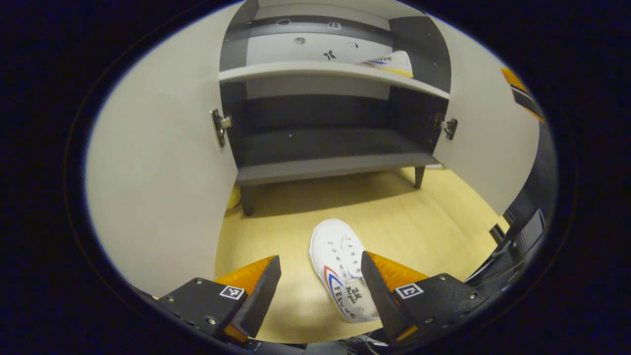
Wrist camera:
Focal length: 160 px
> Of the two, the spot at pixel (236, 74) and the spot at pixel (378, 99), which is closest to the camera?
The spot at pixel (236, 74)
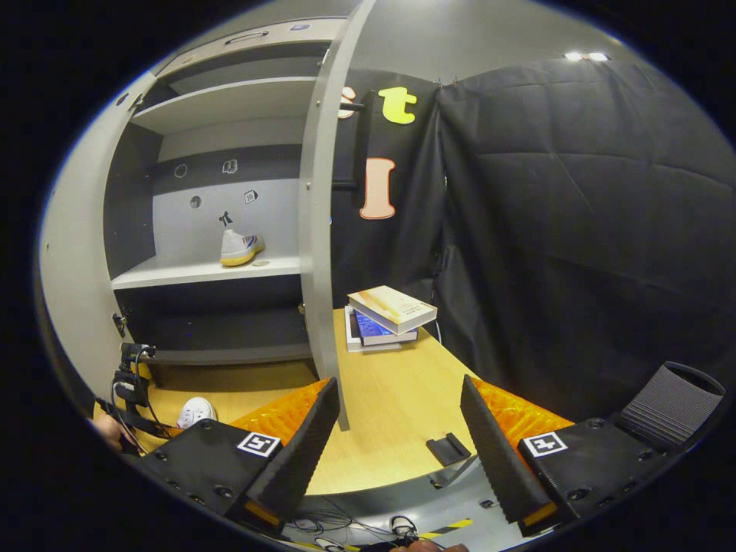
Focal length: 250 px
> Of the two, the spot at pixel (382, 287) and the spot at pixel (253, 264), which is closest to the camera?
The spot at pixel (253, 264)
